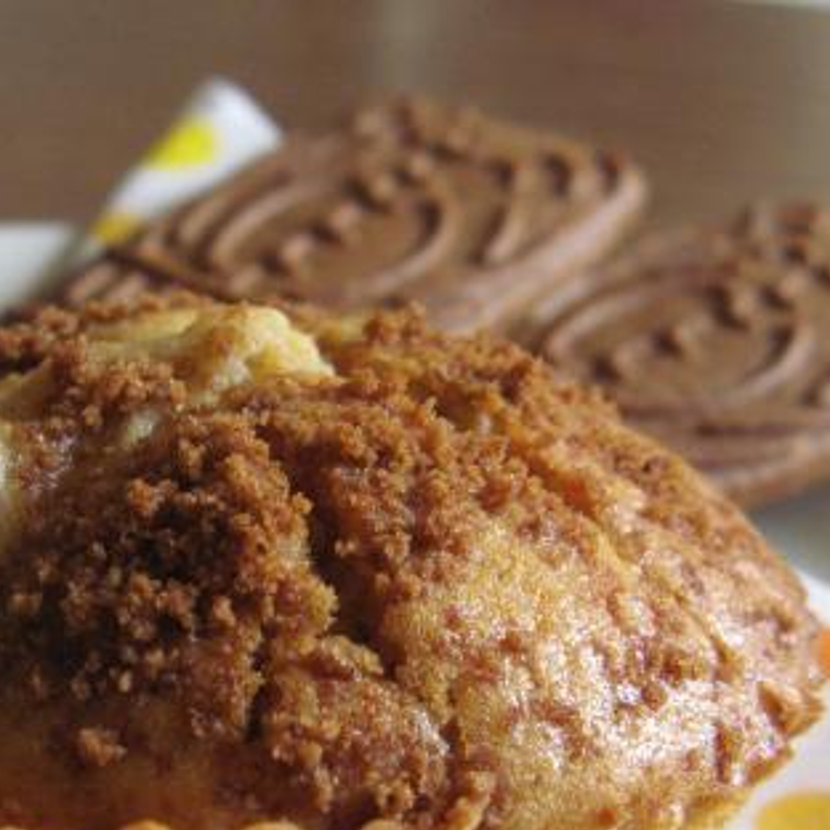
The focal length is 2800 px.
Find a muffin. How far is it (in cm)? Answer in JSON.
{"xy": [283, 687], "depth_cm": 17.3}
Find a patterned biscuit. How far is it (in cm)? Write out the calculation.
Location: (389, 222)
Opposite edges: (59, 296), (645, 190)
Apparent span = √((645 − 59)² + (296 − 190)²) = 596 px
Physical span ≈ 6.1 cm
Distance = focal length × physical span / apparent span = 2800 × 6.1 / 596 = 28.7 cm
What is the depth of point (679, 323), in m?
0.273
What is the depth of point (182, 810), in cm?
17.1
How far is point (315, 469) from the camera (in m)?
0.180
